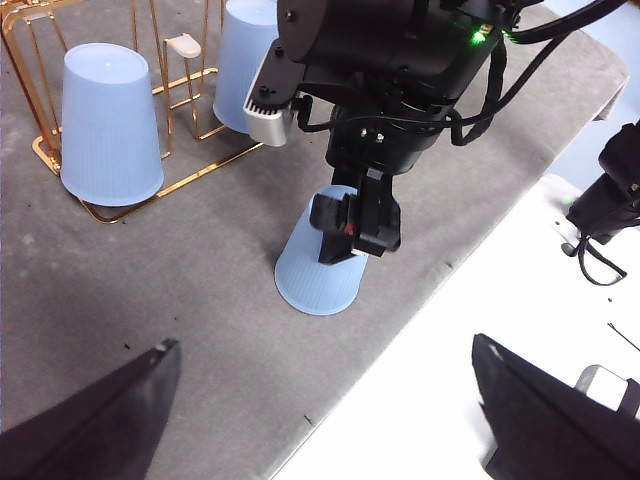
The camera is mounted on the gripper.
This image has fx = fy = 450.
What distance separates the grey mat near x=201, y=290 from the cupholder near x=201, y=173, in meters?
0.138 m
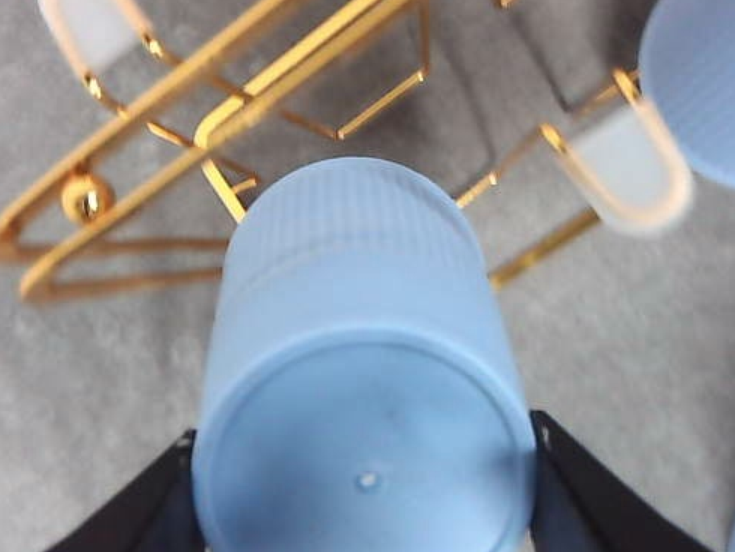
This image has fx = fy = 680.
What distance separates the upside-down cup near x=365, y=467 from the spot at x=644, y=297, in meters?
0.205 m
